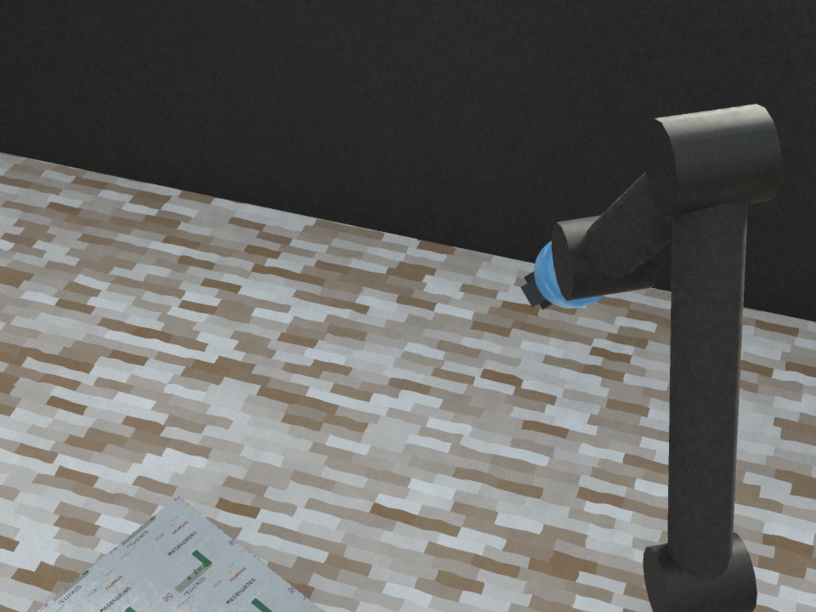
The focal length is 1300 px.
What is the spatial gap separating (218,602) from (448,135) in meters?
0.523

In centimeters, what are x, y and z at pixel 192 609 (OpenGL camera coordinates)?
(-17.0, -24.0, -102.8)

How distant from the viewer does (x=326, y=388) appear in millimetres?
1265

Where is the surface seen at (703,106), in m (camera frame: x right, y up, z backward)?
(0.267, 0.180, -1.180)

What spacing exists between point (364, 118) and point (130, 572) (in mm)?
520

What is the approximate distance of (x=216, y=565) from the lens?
1057mm

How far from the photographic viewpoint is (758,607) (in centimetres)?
107.7

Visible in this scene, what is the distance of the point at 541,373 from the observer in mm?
1270

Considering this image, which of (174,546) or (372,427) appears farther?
(372,427)

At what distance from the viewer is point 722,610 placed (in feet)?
2.932

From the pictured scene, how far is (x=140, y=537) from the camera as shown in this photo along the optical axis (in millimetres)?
1079

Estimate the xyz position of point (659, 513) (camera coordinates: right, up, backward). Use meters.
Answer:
(0.221, -0.183, -1.147)

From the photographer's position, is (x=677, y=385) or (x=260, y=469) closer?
(x=677, y=385)

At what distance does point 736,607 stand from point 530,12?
55.9cm

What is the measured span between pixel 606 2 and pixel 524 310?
0.336 metres

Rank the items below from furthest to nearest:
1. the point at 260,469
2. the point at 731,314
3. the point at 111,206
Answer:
the point at 111,206
the point at 260,469
the point at 731,314

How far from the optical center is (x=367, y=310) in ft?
4.397

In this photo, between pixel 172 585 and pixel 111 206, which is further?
pixel 111 206

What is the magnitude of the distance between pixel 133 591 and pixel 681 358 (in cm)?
49.3

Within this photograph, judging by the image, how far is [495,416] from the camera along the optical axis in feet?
4.047

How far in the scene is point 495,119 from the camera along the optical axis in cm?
126.9

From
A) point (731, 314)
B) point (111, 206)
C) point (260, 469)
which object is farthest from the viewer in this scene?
point (111, 206)

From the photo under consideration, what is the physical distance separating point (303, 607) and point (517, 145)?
0.507m
